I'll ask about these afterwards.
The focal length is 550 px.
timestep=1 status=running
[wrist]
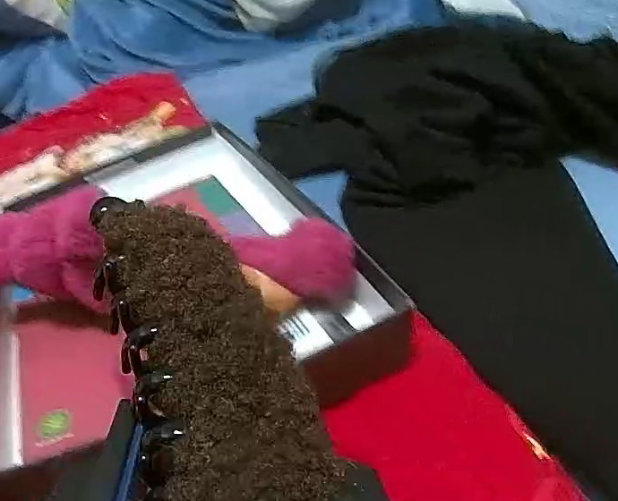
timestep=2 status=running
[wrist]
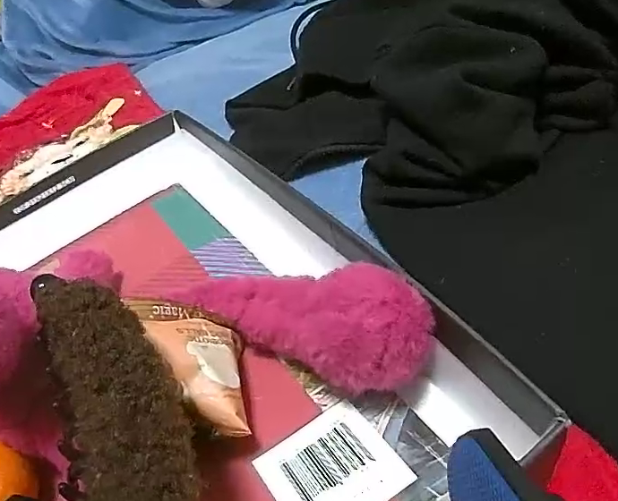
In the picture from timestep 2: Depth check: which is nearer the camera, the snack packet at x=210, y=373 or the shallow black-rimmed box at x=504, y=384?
the shallow black-rimmed box

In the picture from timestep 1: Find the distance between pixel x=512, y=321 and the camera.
279 mm

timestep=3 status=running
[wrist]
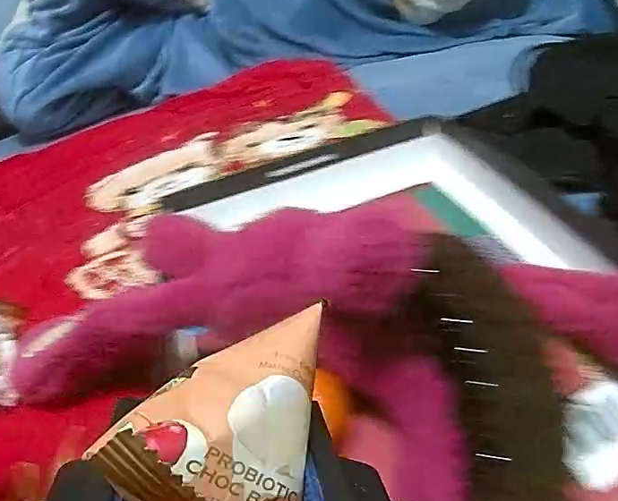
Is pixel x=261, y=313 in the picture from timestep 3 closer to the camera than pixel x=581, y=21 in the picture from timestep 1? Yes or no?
yes

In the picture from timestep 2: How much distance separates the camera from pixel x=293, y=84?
453 mm

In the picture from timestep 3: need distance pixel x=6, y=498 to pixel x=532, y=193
309 mm

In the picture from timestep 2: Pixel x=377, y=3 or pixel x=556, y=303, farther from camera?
pixel x=377, y=3

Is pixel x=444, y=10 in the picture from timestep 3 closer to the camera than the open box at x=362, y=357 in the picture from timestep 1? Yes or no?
no

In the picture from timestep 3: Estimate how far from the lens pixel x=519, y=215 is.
303 mm

